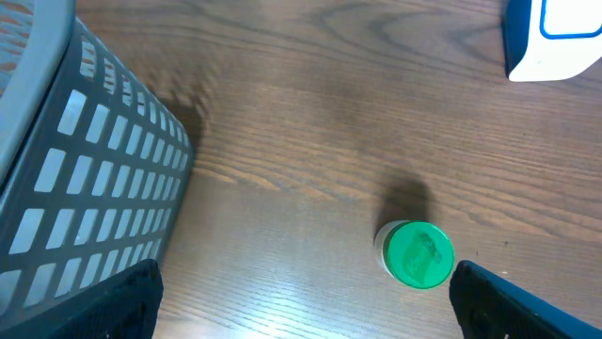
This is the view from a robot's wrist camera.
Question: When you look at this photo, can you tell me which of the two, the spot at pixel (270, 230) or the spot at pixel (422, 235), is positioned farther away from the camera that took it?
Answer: The spot at pixel (270, 230).

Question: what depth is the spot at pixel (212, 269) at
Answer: 15.5 inches.

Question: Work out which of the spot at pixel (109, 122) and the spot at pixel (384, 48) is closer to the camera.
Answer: The spot at pixel (109, 122).

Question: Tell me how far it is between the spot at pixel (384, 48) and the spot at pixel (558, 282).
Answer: 14.4 inches.

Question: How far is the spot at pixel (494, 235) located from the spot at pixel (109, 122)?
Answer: 16.7 inches.

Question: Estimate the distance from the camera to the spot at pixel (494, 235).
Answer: 14.8 inches.

